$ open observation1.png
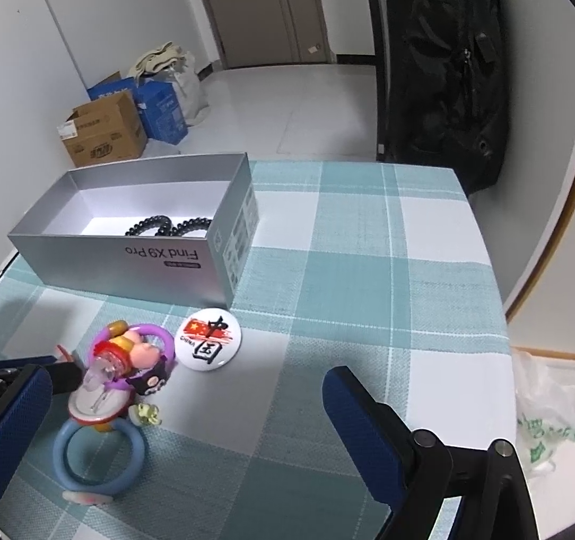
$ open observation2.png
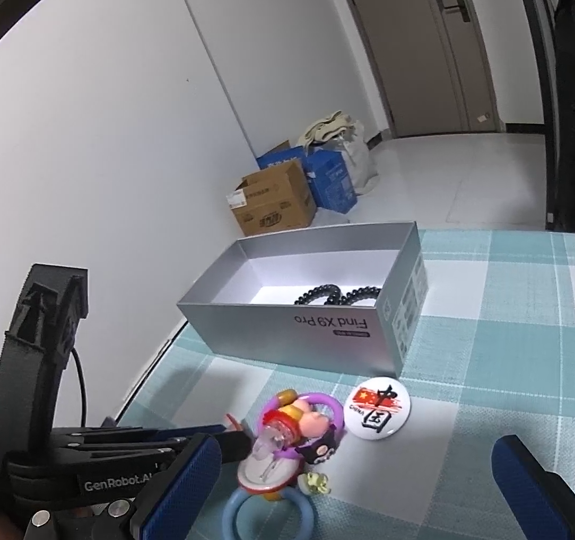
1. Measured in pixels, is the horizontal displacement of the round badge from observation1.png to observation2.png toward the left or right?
right
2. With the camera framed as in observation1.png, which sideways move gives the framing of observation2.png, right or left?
left
